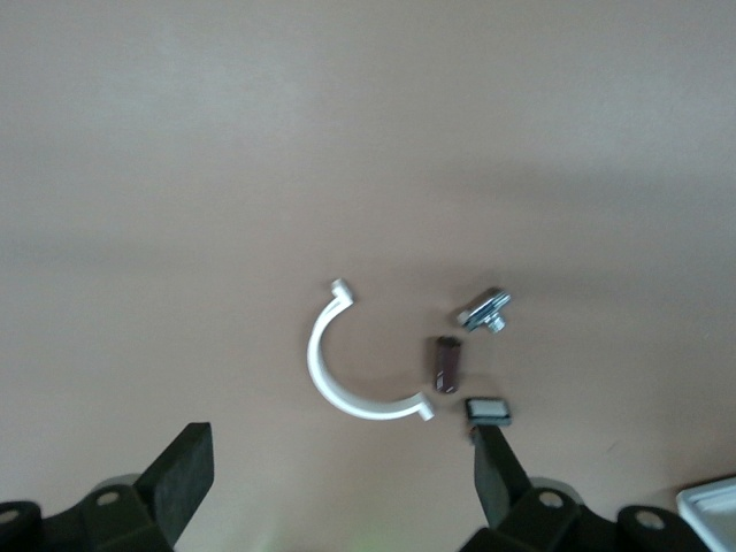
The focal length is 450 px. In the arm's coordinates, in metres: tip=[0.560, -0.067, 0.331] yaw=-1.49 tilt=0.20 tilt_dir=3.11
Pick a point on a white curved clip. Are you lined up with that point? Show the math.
White curved clip: at (323, 380)
Going straight down, the gripper lands at: (368, 251)
Gap right in the picture: about -0.055 m
Gap up in the picture: about -0.150 m
Picture right, in the arm's axes = (cos(yaw), sin(yaw)) = (cos(-1.49), sin(-1.49)) = (0.081, -0.997)
Picture up, in the arm's axes = (-sin(yaw), cos(yaw)) = (0.997, 0.081)
Move = gap right * picture right + gap up * picture up = -0.055 * (0.081, -0.997) + (-0.150) * (0.997, 0.081) = (-0.154, 0.043) m
New position = tip + move = (0.560, -0.067) + (-0.154, 0.043) = (0.406, -0.024) m
Distance to move = sqrt((-0.154)^2 + 0.043^2) = 0.160 m
Lined up (within 0.02 m)? 0.160 >= 0.02, so no
